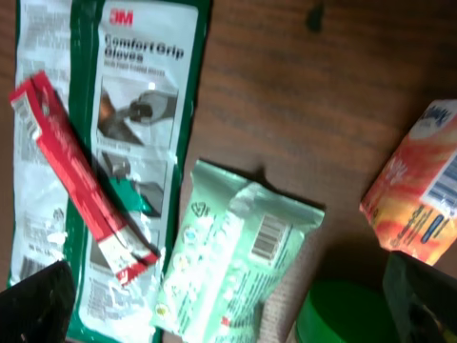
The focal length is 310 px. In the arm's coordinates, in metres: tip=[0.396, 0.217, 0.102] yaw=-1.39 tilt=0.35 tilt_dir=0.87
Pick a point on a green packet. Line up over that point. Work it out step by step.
Green packet: at (247, 225)
Spot straight below the gripper: (258, 204)
Error right in the picture ≈ -0.005 m
Error up in the picture ≈ -0.011 m
Picture right, in the arm's axes = (cos(yaw), sin(yaw)) = (cos(-1.39), sin(-1.39)) = (0.180, -0.984)
Picture up, in the arm's axes = (-sin(yaw), cos(yaw)) = (0.984, 0.180)
Move = error right * picture right + error up * picture up = -0.005 * (0.180, -0.984) + (-0.011) * (0.984, 0.180) = (-0.012, 0.003) m
Target = tip + move = (0.396, 0.217) + (-0.012, 0.003) = (0.384, 0.220) m
Length of the move = sqrt((-0.012)^2 + 0.003^2) = 0.012 m
Lined up to begin with (within 0.02 m)? 0.012 < 0.02, so yes
